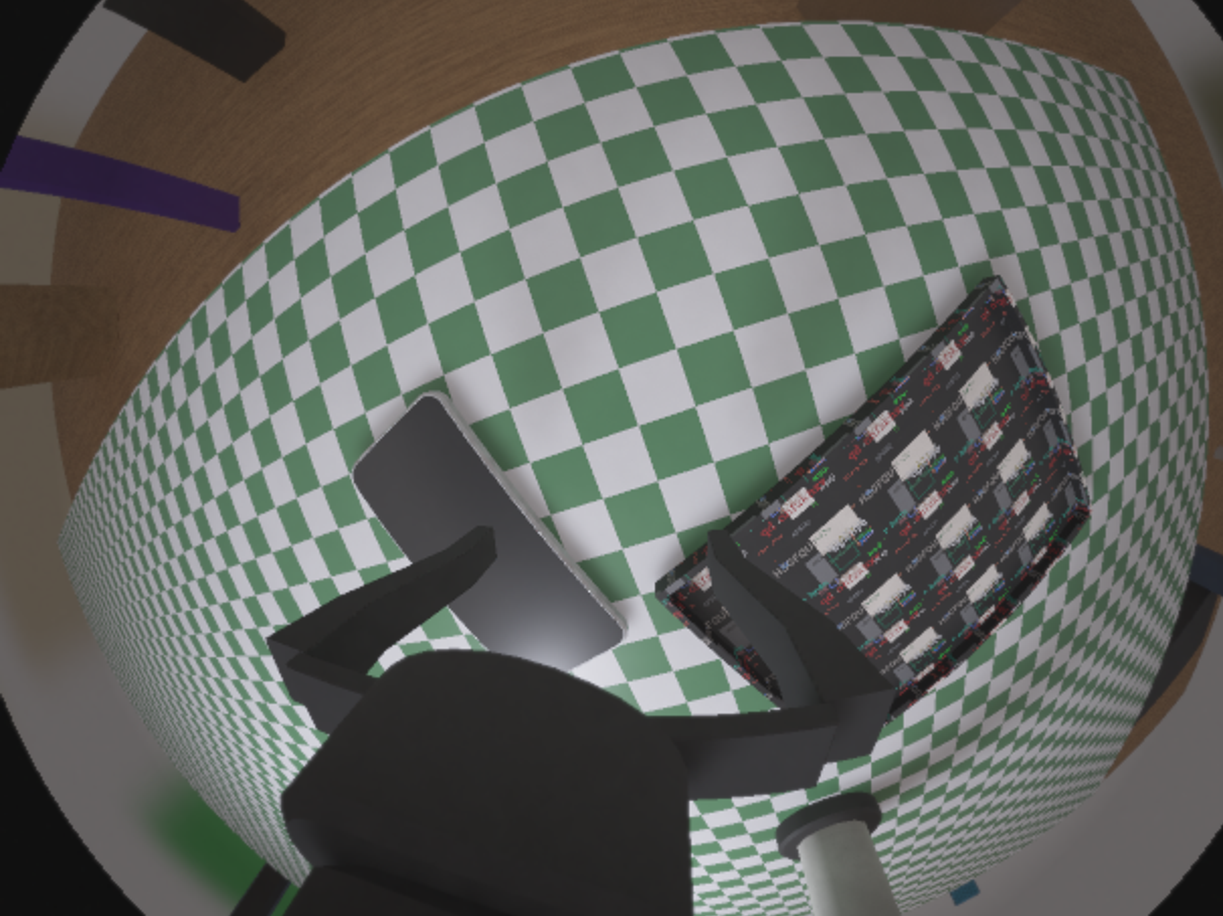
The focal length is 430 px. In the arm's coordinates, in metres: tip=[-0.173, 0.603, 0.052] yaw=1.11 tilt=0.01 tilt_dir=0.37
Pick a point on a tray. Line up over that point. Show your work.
Tray: pixel (914, 510)
Where the gripper would land: (607, 515)
Gap right in the picture ≈ 0.154 m
Gap up in the picture ≈ -0.003 m
Picture right, in the arm's axes = (cos(yaw), sin(yaw)) = (cos(1.11), sin(1.11)) = (0.445, 0.896)
Picture up, in the arm's axes = (-sin(yaw), cos(yaw)) = (-0.896, 0.445)
Move = gap right × picture right + gap up × picture up = 0.154 × (0.445, 0.896) + (-0.003) × (-0.896, 0.445) = (0.071, 0.137) m
New position = tip + move = (-0.173, 0.603) + (0.071, 0.137) = (-0.102, 0.740) m
Distance to move = √(0.071² + 0.137²) = 0.154 m
Lined up before moving (within 0.02 m)? 0.154 ≥ 0.02, so no
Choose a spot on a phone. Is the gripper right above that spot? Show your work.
Phone: pixel (459, 492)
Where the gripper would land: (607, 515)
Gap right in the picture ≈ -0.068 m
Gap up in the picture ≈ 0.012 m
Picture right, in the arm's axes = (cos(yaw), sin(yaw)) = (cos(1.11), sin(1.11)) = (0.445, 0.896)
Picture up, in the arm's axes = (-sin(yaw), cos(yaw)) = (-0.896, 0.445)
Move = gap right × picture right + gap up × picture up = -0.068 × (0.445, 0.896) + 0.012 × (-0.896, 0.445) = (-0.041, -0.056) m
New position = tip + move = (-0.173, 0.603) + (-0.041, -0.056) = (-0.214, 0.547) m
Distance to move = √((-0.041)² + (-0.056)²) = 0.069 m
Lined up (within 0.02 m)? 0.069 ≥ 0.02, so no
